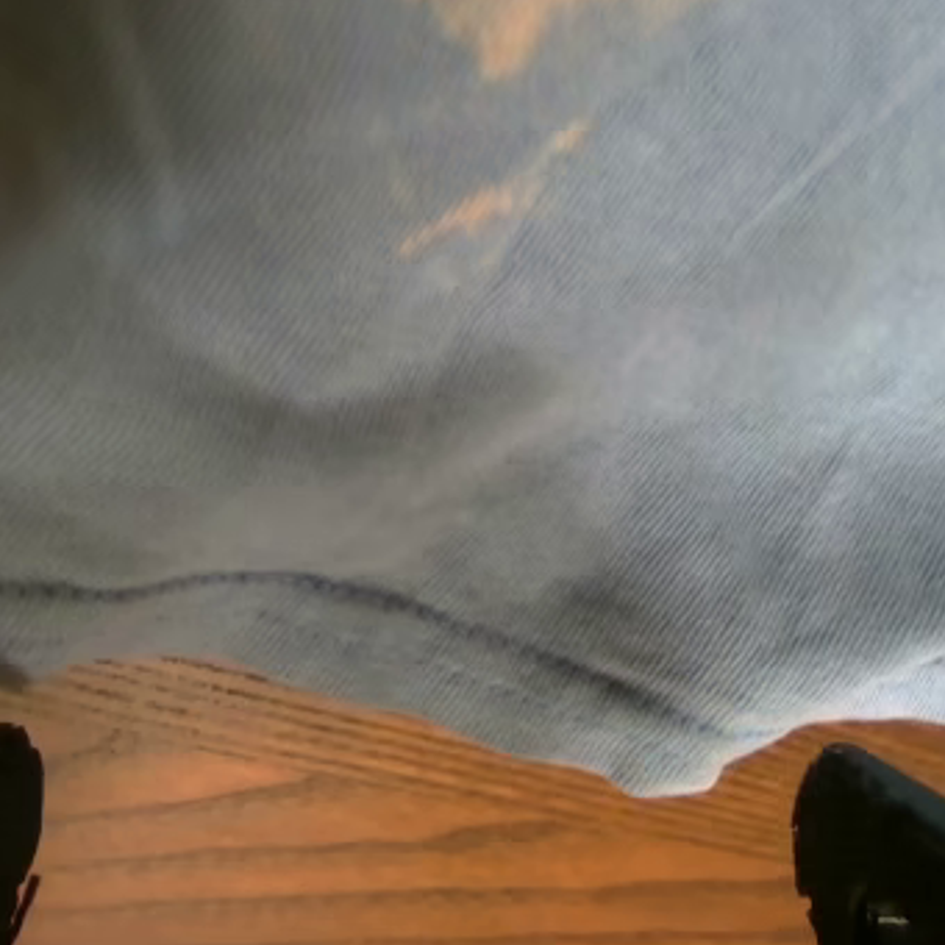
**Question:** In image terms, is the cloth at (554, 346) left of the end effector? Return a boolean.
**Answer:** False

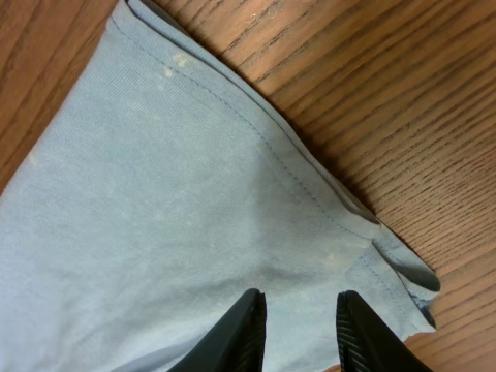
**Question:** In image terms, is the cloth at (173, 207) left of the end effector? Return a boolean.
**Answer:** True

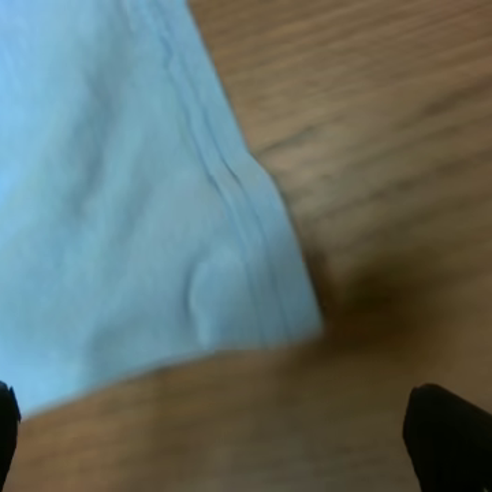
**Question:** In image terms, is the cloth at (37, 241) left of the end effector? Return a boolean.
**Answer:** True

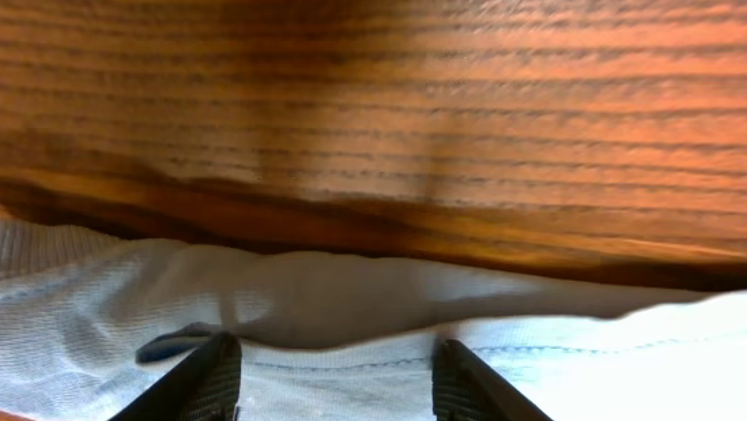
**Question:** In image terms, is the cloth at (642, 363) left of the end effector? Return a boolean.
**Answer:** False

